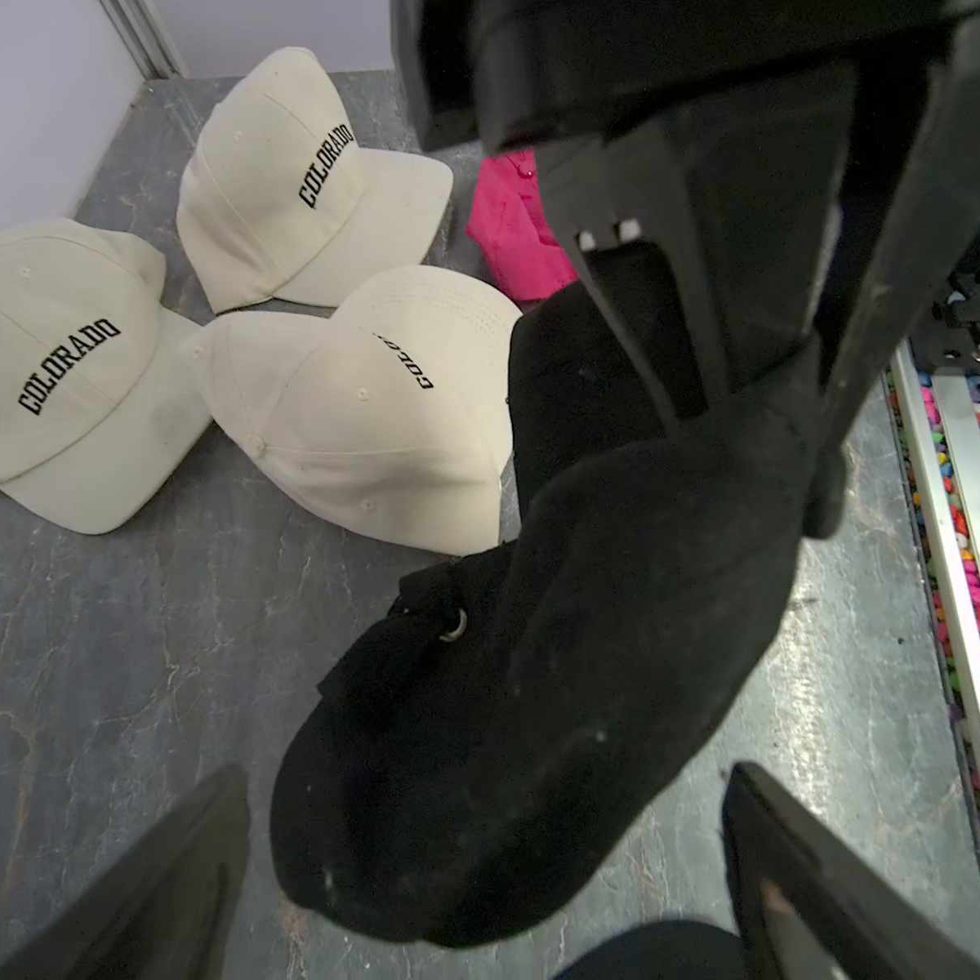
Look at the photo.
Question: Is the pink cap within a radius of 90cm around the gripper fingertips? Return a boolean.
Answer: true

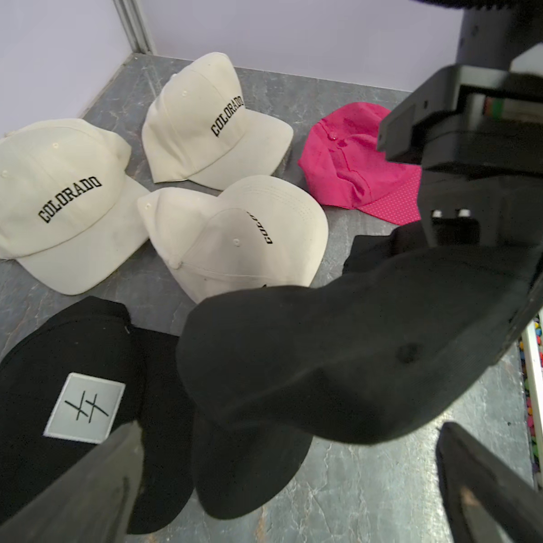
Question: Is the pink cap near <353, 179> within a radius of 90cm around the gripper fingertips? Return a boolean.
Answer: true

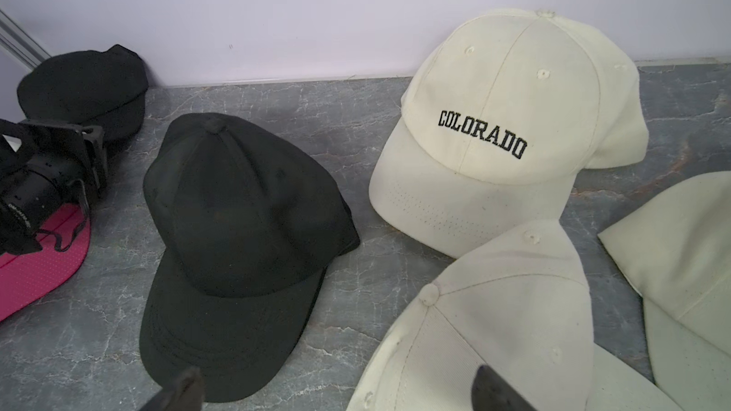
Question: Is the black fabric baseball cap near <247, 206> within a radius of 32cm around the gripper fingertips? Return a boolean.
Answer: true

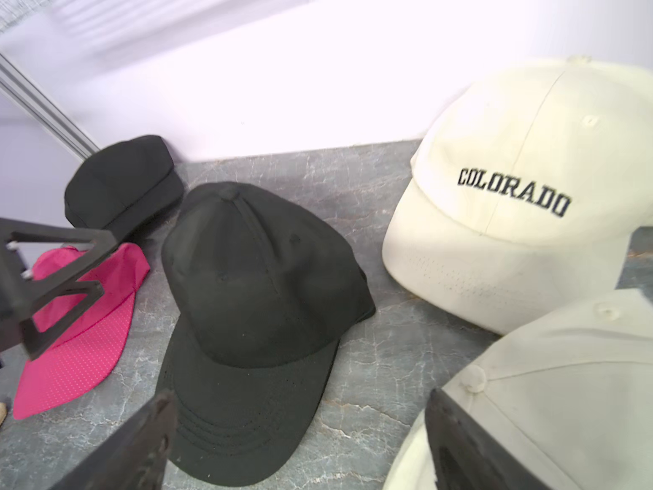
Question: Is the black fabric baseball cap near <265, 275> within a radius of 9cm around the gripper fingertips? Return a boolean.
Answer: false

